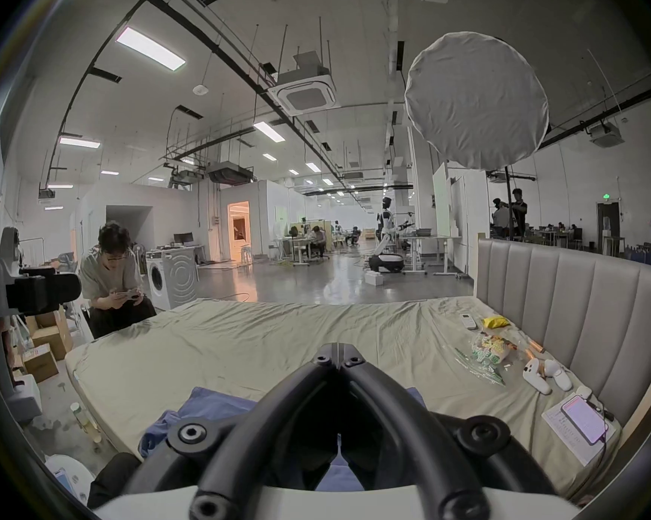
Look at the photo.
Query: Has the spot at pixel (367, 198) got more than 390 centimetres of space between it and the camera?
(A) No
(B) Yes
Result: B
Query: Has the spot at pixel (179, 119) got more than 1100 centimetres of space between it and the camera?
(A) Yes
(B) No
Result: B
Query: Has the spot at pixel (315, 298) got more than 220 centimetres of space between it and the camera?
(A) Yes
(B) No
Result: A
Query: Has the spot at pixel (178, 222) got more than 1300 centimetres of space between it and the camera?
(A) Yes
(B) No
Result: B
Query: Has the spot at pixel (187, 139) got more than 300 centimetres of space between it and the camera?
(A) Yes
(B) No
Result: A
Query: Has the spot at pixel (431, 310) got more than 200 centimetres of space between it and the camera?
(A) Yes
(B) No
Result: B
